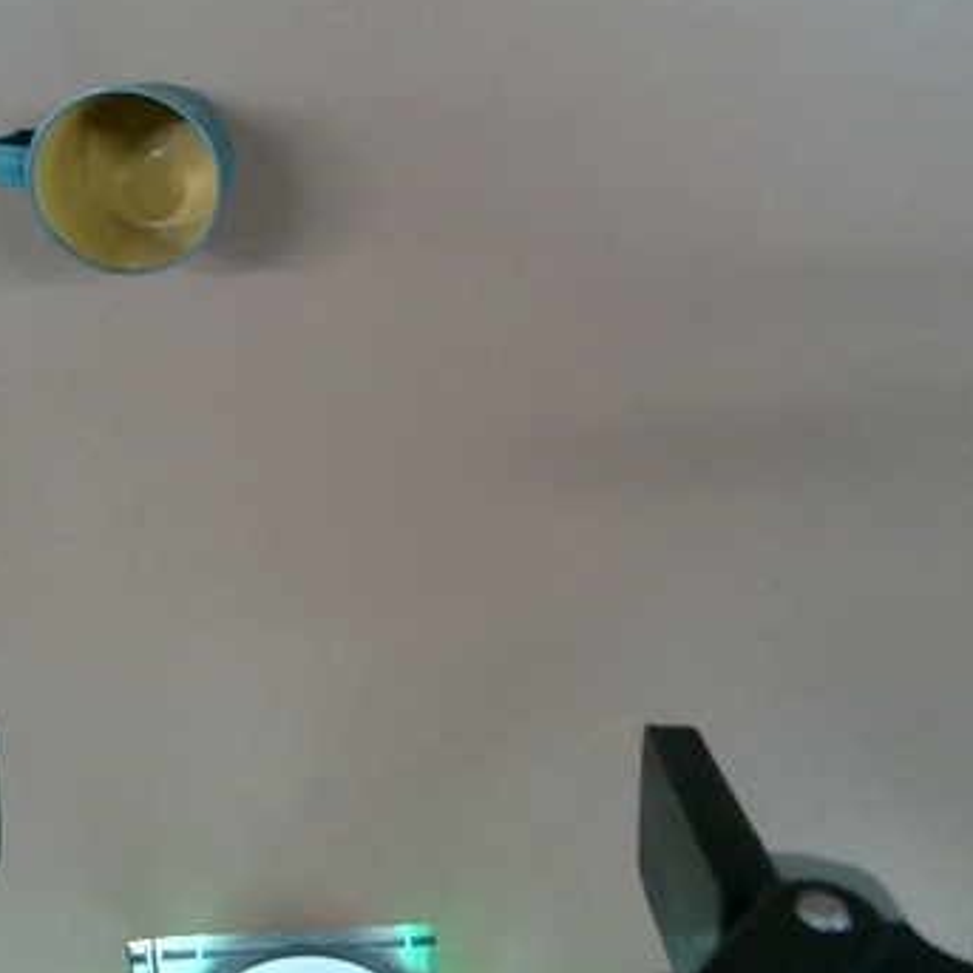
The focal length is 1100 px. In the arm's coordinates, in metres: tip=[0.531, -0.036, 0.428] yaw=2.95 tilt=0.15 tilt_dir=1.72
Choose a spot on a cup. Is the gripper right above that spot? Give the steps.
Cup: pixel (126, 168)
Spot straight below the gripper: (330, 258)
Gap right in the image ≈ -0.102 m
Gap up in the image ≈ 0.049 m
Image right, in the arm's axes = (cos(yaw), sin(yaw)) = (cos(2.95), sin(2.95)) = (-0.982, 0.190)
Image up, in the arm's axes = (-sin(yaw), cos(yaw)) = (-0.190, -0.982)
Move = gap right · image right + gap up · image up = -0.102 · (-0.982, 0.190) + 0.049 · (-0.190, -0.982) = (0.091, -0.067) m
Target = tip + move = (0.531, -0.036) + (0.091, -0.067) = (0.622, -0.103) m
Distance to move = √(0.091² + (-0.067)²) = 0.113 m
Lined up (within 0.02 m)? 0.113 ≥ 0.02, so no
